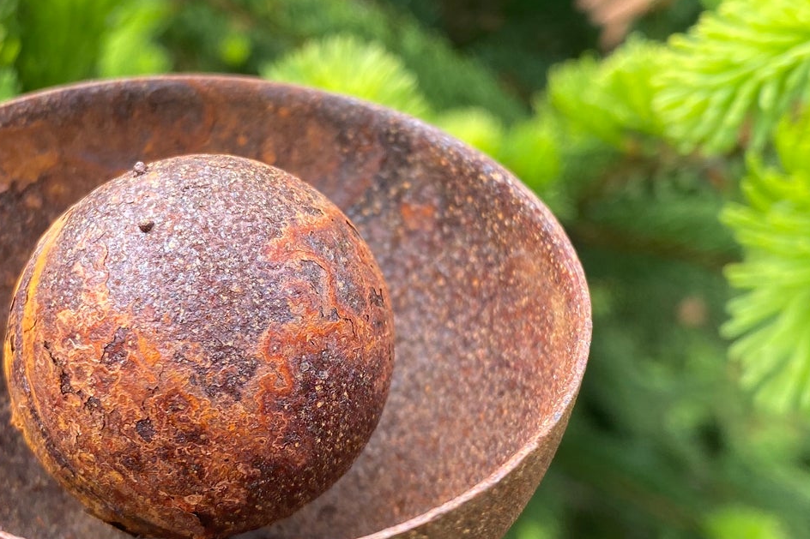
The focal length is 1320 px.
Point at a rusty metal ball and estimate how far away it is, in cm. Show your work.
Location: (200, 346)
Edges: (42, 462), (356, 230)
Span in the image = √((356 - 42)² + (462 - 230)²) = 390 px
Physical span ≈ 4.0 cm
Depth = focal length × physical span / span in the image = 1320 × 4.0 / 390 = 13.5 cm
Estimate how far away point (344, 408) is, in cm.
13.7
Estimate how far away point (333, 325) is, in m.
0.135
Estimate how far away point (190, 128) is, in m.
0.176
